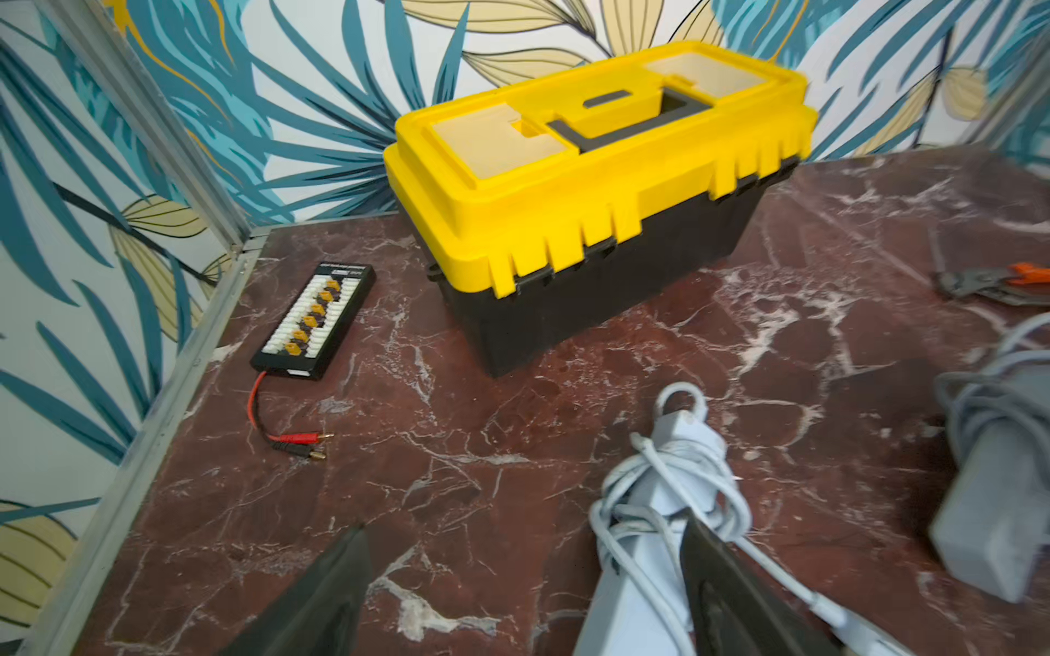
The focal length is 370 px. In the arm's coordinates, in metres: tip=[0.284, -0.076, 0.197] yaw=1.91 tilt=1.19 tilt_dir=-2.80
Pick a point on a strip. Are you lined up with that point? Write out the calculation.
Strip: at (635, 591)
Spot straight below the gripper: (526, 618)
Error right in the picture ≈ 0.062 m
Error up in the picture ≈ 0.007 m
Picture right, in the arm's axes = (cos(yaw), sin(yaw)) = (cos(1.91), sin(1.91)) = (-0.333, 0.943)
Picture up, in the arm's axes = (-sin(yaw), cos(yaw)) = (-0.943, -0.333)
Move = error right × picture right + error up × picture up = 0.062 × (-0.333, 0.943) + 0.007 × (-0.943, -0.333) = (-0.027, 0.056) m
New position = tip + move = (0.284, -0.076) + (-0.027, 0.056) = (0.257, -0.020) m
Distance to move = √((-0.027)² + 0.056²) = 0.062 m
Lined up (within 0.02 m)? 0.062 ≥ 0.02, so no
